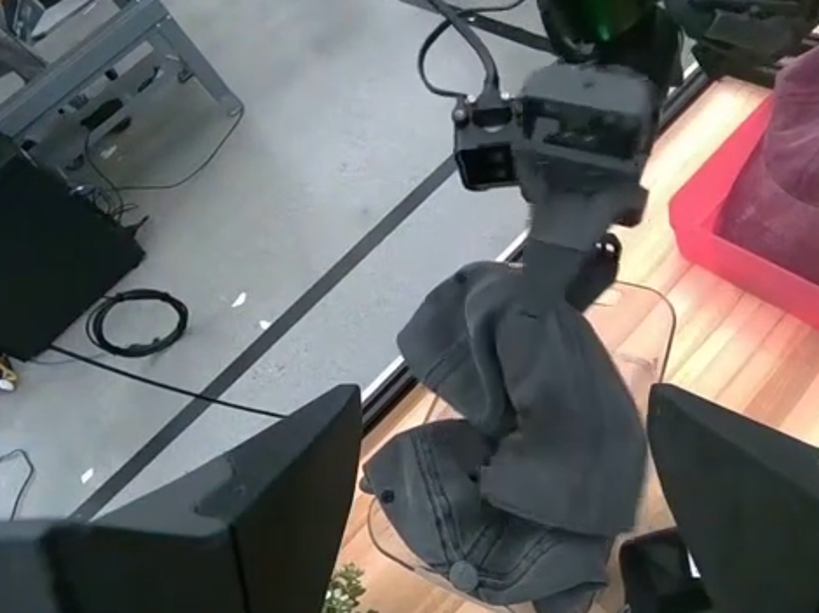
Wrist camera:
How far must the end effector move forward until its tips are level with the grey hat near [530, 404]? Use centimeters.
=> That'd be 18.3 centimeters.
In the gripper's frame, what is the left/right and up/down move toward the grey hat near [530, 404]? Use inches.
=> It's 1.2 inches right and 3.9 inches down in the gripper's frame.
